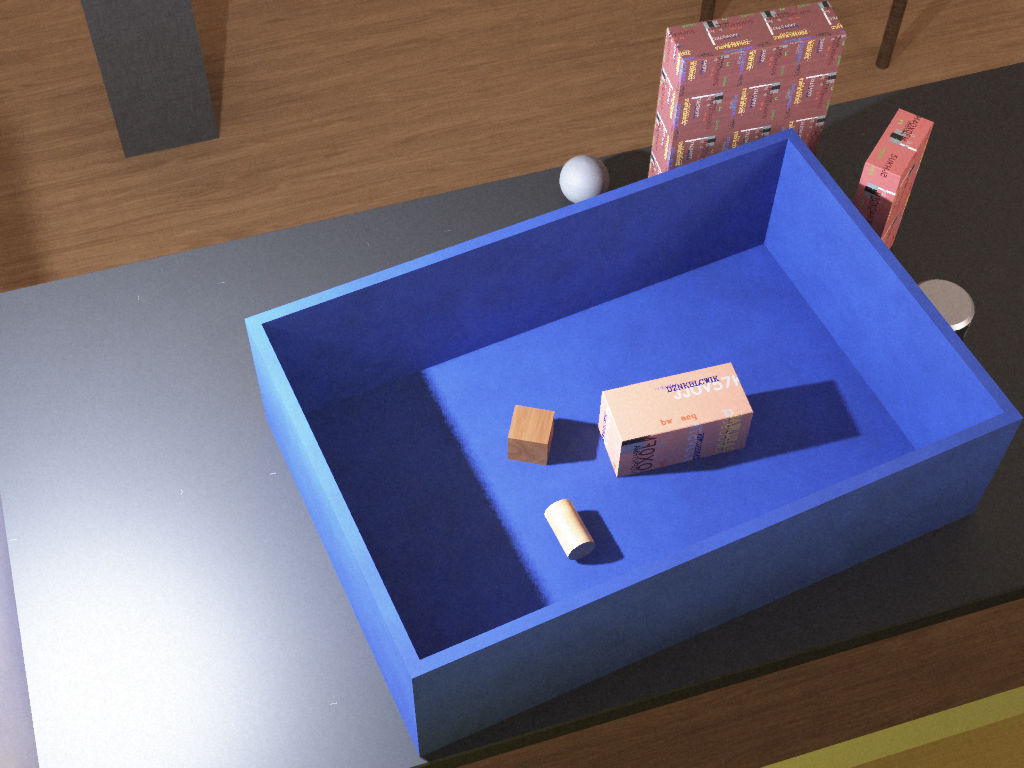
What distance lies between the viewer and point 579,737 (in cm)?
230.0

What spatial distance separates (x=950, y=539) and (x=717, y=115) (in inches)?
19.05

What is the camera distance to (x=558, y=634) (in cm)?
126.8

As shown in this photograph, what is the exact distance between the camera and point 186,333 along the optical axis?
1612 mm

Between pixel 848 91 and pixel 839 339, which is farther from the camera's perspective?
pixel 848 91

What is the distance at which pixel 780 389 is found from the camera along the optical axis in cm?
157.6

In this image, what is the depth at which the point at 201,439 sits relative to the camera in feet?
5.04

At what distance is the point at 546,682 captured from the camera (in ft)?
4.40

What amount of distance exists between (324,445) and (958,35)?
2192mm

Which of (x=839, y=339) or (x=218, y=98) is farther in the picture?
(x=218, y=98)

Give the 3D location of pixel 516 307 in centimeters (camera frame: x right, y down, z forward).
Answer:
(0.5, -8.0, 157.2)

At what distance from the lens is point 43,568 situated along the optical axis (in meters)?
1.45

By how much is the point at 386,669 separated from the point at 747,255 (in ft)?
2.11

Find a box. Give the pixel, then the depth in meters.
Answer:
(892,173), 1.499 meters

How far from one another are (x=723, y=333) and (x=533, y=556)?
0.34 metres

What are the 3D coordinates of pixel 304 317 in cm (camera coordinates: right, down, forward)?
(-19.7, -6.3, 142.9)

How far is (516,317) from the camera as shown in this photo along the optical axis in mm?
1586

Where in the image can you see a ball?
(584, 178)

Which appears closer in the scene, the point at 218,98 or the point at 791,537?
the point at 791,537
